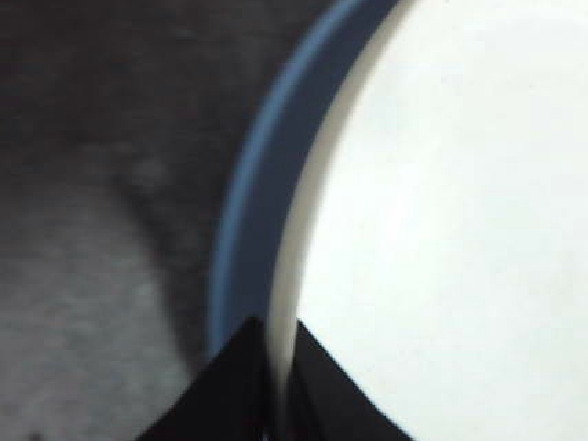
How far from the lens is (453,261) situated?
151 mm

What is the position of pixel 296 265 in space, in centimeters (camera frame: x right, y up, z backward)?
(0.0, -0.6, -8.9)

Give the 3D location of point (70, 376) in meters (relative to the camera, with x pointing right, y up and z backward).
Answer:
(-0.056, -0.039, -0.158)

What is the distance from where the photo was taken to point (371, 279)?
0.438 feet

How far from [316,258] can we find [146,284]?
0.194ft

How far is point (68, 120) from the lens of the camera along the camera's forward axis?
145mm

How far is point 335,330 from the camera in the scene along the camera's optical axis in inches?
5.01

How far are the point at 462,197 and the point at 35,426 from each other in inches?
4.62

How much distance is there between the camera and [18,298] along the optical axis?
0.484 ft

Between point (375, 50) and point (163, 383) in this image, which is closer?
point (375, 50)

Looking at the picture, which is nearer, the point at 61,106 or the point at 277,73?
the point at 61,106

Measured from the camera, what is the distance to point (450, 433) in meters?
0.158

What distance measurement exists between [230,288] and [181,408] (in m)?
0.078

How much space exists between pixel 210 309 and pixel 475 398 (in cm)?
7.3

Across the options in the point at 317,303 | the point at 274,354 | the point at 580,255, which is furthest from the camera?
the point at 580,255

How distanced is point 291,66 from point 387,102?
2.11 inches

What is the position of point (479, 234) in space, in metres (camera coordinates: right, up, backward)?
(0.045, -0.003, -0.155)

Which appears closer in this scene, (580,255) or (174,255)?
(174,255)

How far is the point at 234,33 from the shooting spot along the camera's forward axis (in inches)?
6.36

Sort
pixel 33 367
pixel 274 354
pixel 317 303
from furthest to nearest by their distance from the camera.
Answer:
pixel 33 367
pixel 317 303
pixel 274 354

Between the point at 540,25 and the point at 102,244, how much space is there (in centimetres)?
11.8

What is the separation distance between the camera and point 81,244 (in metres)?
0.152

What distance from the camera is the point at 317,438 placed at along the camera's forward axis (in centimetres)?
8.3
